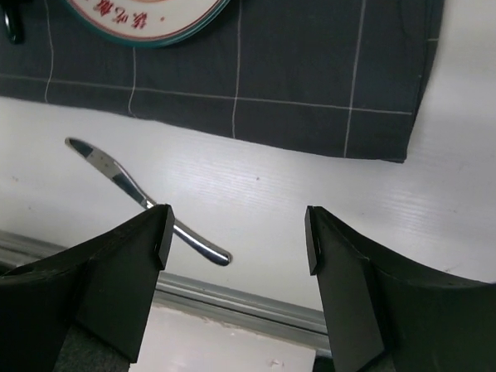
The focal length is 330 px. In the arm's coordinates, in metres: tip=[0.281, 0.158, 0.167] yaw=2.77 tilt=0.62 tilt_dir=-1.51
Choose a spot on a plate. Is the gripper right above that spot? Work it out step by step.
Plate: at (153, 11)
Spot straight below the gripper: (292, 144)
Gap right in the image ≈ -0.122 m
Gap up in the image ≈ 0.108 m
Image right, in the arm's axes = (cos(yaw), sin(yaw)) = (cos(2.77), sin(2.77)) = (-0.932, 0.363)
Image up, in the arm's axes = (-sin(yaw), cos(yaw)) = (-0.363, -0.932)
Move = gap right * image right + gap up * image up = -0.122 * (-0.932, 0.363) + 0.108 * (-0.363, -0.932) = (0.075, -0.145) m
Target = tip + move = (0.281, 0.158) + (0.075, -0.145) = (0.356, 0.013) m
Distance to move = sqrt(0.075^2 + (-0.145)^2) = 0.163 m
Lined up (within 0.02 m)? 0.163 >= 0.02, so no
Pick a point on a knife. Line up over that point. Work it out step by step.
Knife: at (98, 158)
Spot straight below the gripper: (292, 144)
Gap right in the image ≈ -0.211 m
Gap up in the image ≈ -0.032 m
Image right, in the arm's axes = (cos(yaw), sin(yaw)) = (cos(2.77), sin(2.77)) = (-0.932, 0.363)
Image up, in the arm's axes = (-sin(yaw), cos(yaw)) = (-0.363, -0.932)
Move = gap right * image right + gap up * image up = -0.211 * (-0.932, 0.363) + (-0.032) * (-0.363, -0.932) = (0.208, -0.047) m
Target = tip + move = (0.281, 0.158) + (0.208, -0.047) = (0.489, 0.111) m
Distance to move = sqrt(0.208^2 + (-0.047)^2) = 0.213 m
Lined up to begin with (within 0.02 m)? 0.213 >= 0.02, so no
